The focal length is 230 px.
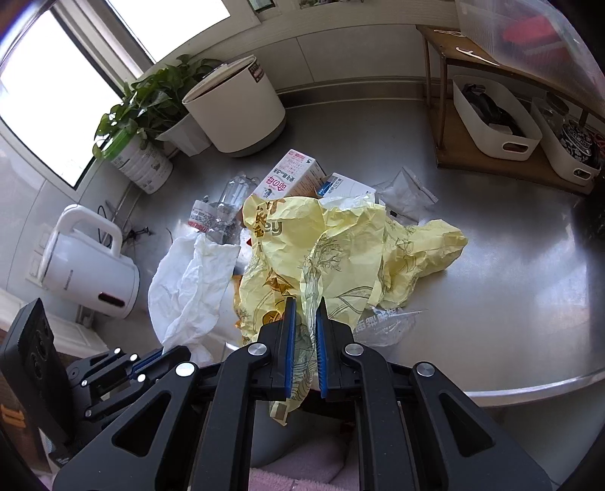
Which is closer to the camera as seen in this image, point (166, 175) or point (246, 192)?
point (246, 192)

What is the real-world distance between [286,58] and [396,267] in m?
0.516

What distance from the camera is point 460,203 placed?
0.921ft

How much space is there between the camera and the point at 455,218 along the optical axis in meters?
0.275

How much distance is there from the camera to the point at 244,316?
0.146 metres

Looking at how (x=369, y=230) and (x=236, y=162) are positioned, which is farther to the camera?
(x=236, y=162)

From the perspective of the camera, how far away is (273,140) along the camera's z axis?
1.528 ft

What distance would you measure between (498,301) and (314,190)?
0.987 ft

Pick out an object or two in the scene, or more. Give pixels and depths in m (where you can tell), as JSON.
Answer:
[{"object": "white kettle", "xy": [91, 268]}, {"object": "wooden shelf", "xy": [455, 146], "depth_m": 0.311}, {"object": "crumpled yellow paper bag", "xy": [340, 249], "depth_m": 0.126}, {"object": "clear plastic bag", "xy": [405, 193]}]

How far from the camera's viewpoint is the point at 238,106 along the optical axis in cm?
36.3

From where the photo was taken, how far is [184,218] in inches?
18.58

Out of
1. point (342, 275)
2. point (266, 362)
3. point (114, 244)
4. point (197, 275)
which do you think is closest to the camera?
point (266, 362)

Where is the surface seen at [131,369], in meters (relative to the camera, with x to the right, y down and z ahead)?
(-0.140, 0.100, 0.133)

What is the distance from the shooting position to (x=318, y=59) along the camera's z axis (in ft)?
1.297

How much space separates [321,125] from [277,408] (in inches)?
19.61

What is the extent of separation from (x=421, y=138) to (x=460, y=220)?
0.606 ft

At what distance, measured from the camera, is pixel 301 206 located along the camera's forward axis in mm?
129

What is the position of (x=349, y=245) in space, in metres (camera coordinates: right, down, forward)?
(0.027, -0.002, 0.128)
